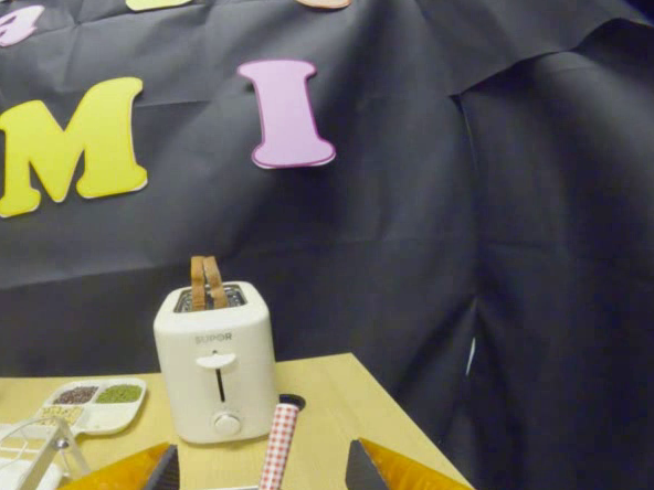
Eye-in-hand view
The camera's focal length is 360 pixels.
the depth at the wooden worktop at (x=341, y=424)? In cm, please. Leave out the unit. 36.9
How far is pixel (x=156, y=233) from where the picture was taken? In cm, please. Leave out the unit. 62.0
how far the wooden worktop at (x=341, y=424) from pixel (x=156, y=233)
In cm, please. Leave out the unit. 50.5
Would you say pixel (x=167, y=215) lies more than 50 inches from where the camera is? no
